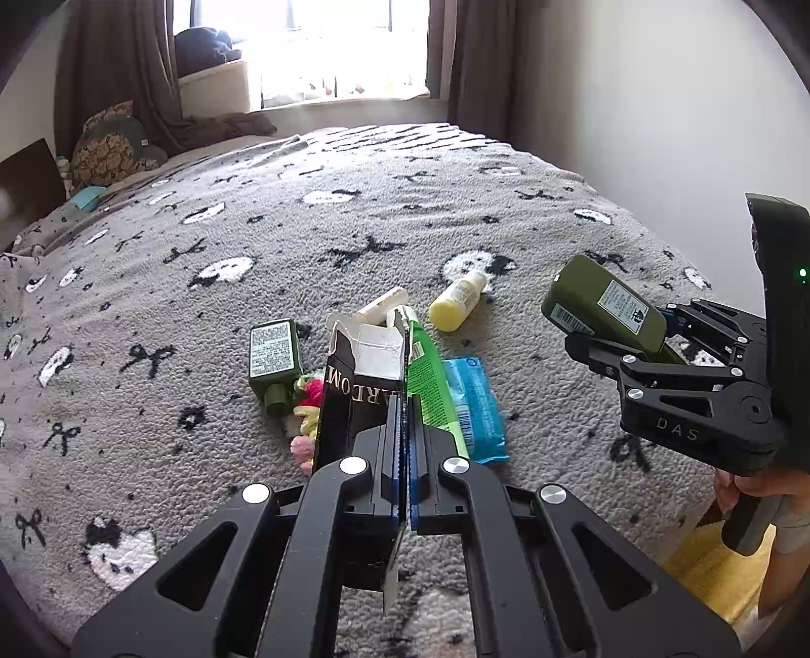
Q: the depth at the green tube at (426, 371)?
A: 22.2 centimetres.
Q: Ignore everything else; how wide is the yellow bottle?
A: 2.9 centimetres.
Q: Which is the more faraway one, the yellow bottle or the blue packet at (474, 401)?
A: The yellow bottle.
